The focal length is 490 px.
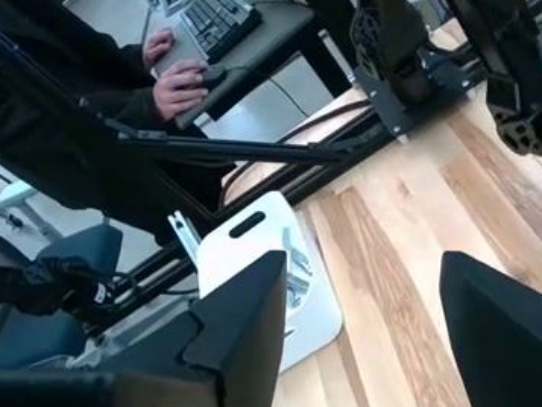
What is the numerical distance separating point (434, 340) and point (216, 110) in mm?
686

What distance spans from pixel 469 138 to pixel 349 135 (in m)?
0.188

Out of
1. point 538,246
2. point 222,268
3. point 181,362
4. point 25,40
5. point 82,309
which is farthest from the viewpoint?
point 25,40

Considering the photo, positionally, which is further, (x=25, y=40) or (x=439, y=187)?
(x=25, y=40)

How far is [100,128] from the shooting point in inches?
24.16

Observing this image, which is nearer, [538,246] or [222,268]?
[538,246]

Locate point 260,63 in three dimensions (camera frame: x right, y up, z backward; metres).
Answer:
(-0.020, 0.281, -0.984)

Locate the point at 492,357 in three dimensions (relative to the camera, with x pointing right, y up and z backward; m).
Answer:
(0.037, -0.026, -0.079)

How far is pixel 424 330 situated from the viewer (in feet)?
1.582

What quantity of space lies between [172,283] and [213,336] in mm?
748

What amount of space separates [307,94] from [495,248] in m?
0.643

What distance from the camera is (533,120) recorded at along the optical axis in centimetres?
36.3

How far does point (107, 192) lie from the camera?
115.6cm

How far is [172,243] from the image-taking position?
821mm

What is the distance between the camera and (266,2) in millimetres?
1106

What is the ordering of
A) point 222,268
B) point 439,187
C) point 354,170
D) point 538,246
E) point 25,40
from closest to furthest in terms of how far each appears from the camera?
point 538,246 → point 439,187 → point 222,268 → point 354,170 → point 25,40

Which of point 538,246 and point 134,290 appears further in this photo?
point 134,290

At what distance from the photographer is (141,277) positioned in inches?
32.92

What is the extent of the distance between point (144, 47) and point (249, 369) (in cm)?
139.7

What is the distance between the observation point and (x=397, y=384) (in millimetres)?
466

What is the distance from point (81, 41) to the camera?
121.3cm

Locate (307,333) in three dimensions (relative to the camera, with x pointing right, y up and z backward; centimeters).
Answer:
(4.0, -13.7, -52.4)

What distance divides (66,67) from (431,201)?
35.51 inches
